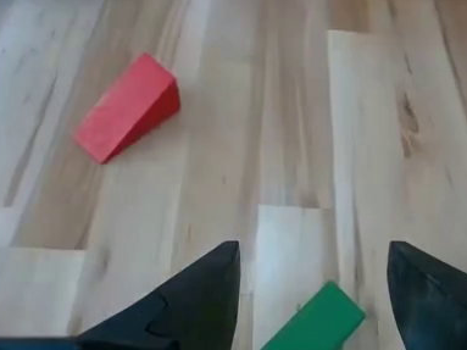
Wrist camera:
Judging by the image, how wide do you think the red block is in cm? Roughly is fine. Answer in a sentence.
From the image, the width of the red block is estimated at 3 centimeters.

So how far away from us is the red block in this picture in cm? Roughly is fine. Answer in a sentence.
The red block sits 23 centimeters from the camera.

